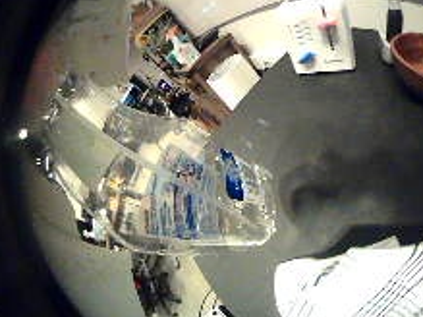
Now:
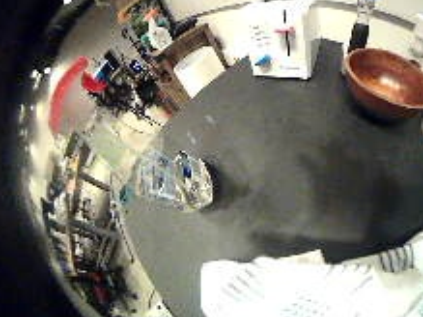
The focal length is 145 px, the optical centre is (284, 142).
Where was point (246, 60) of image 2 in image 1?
[285, 61]
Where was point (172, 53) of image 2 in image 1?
[203, 65]
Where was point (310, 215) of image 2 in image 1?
[378, 204]
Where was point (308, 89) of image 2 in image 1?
[353, 80]
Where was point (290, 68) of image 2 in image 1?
[334, 61]
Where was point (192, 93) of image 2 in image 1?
[230, 100]
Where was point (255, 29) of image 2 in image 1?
[296, 28]
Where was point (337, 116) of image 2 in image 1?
[388, 104]
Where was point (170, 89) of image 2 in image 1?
[205, 101]
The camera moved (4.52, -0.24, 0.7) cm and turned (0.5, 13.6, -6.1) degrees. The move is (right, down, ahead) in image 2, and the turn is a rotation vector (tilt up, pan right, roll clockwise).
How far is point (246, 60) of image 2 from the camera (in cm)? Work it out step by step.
Match in image 1: (285, 61)
Lens distortion: too large to triangulate
Estimated depth ≈ 44.8 cm
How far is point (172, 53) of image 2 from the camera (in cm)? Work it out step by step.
Match in image 1: (203, 65)
Lens distortion: too large to triangulate
Estimated depth ≈ 68.9 cm
